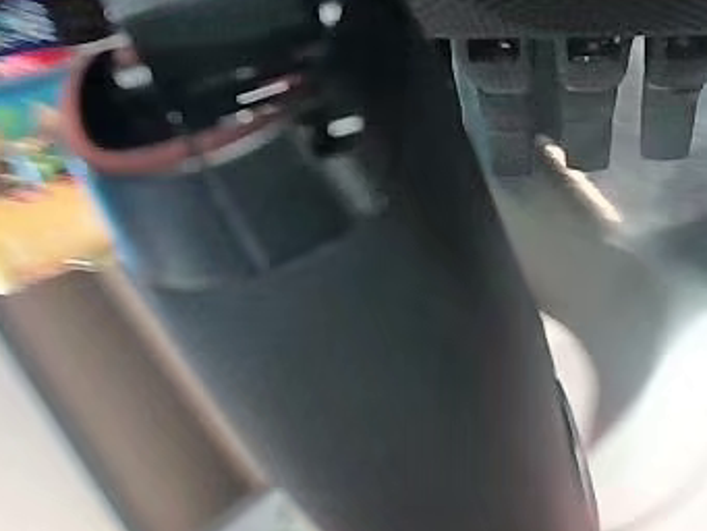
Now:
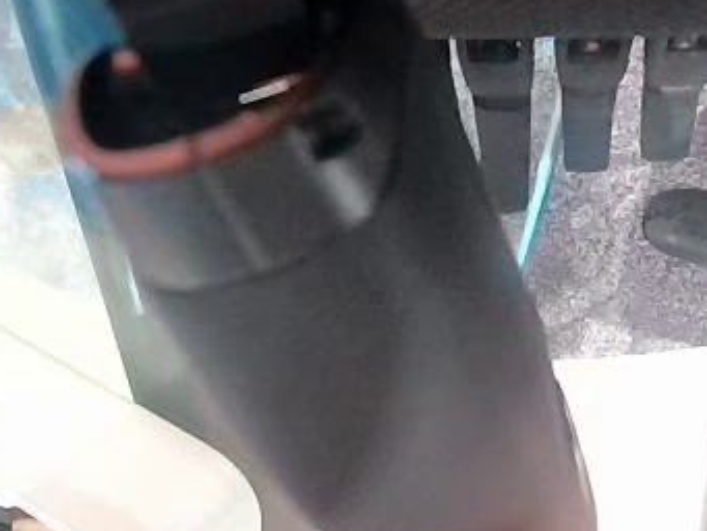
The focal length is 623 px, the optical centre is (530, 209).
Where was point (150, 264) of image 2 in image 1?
on the gripper
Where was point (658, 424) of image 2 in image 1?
out of view
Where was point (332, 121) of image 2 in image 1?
on the gripper
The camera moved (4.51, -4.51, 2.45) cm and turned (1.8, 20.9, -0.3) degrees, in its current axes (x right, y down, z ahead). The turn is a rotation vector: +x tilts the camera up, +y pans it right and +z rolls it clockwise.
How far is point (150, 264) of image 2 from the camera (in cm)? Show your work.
Same point in image 1: it moves with the camera, so can't triangulate
Estimated depth ~ 6.9 cm
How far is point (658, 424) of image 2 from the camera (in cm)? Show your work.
Same point in image 1: out of view, so can't triangulate
Estimated depth ~ 76.8 cm
